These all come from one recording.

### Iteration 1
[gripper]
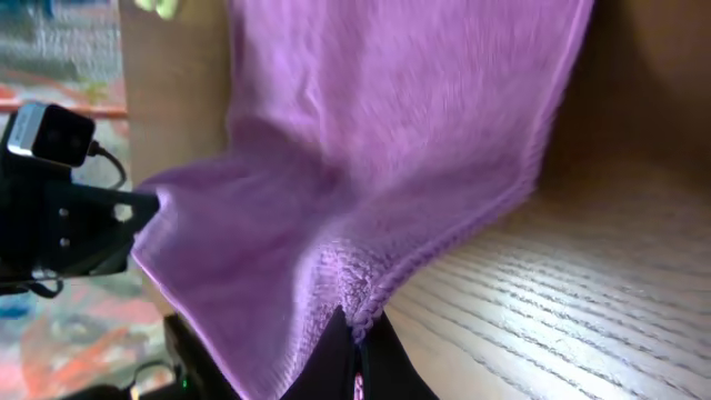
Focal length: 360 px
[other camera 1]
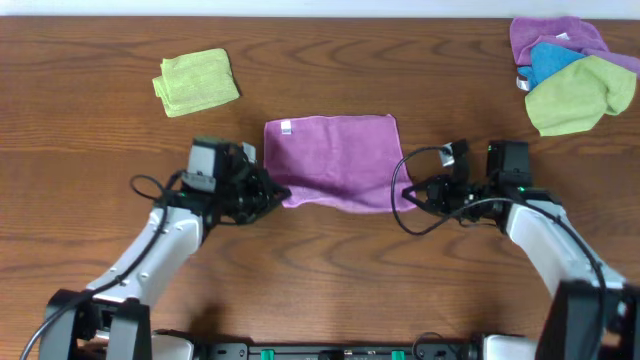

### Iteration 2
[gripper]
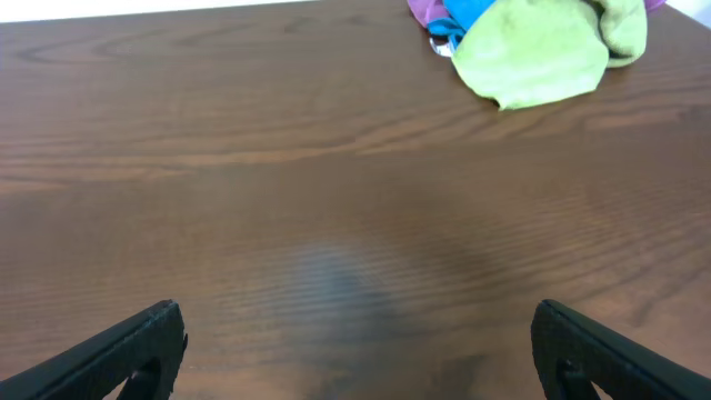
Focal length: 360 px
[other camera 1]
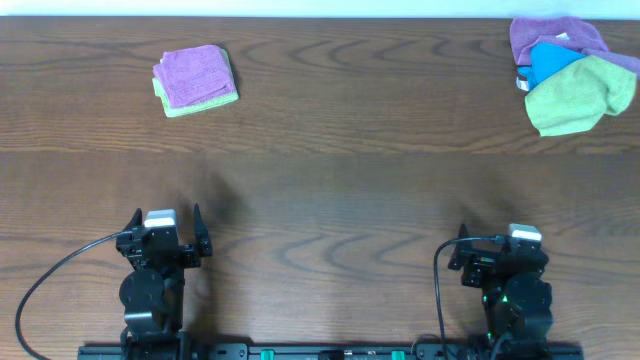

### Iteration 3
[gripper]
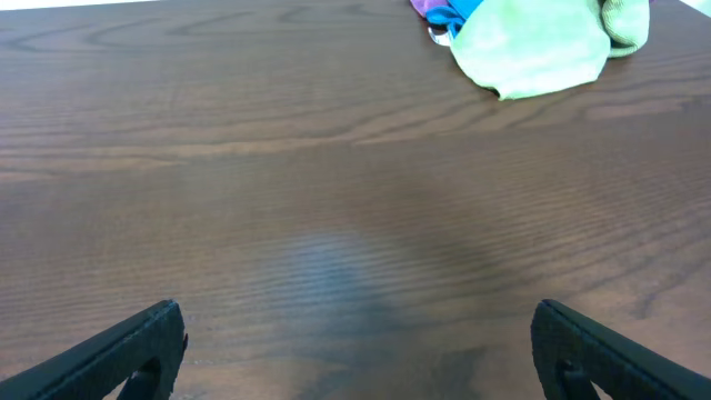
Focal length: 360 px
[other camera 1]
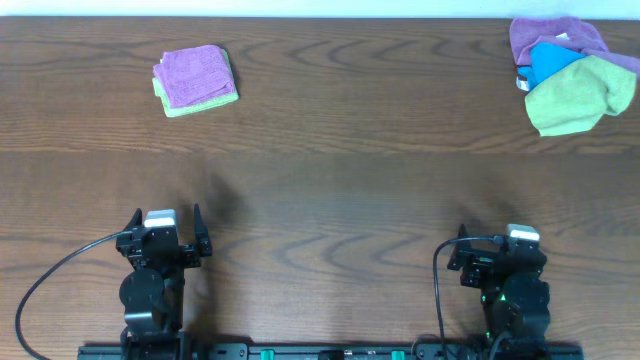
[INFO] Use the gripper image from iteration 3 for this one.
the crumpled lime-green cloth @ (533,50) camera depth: 38.2 cm
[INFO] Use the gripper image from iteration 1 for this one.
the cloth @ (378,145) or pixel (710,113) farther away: the cloth @ (378,145)
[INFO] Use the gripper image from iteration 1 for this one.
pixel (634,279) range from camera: 11.5 cm
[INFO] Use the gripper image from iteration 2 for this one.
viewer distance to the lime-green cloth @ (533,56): 39.2 cm
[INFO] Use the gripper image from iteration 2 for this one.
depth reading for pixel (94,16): 54.1 cm
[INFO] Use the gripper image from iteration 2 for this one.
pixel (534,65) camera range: 38.9 cm
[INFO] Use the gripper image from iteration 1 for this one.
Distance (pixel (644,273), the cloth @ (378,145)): 12.6 cm
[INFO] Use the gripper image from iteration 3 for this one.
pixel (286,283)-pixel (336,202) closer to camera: pixel (286,283)
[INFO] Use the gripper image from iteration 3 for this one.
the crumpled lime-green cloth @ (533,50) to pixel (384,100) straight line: 17.5 cm
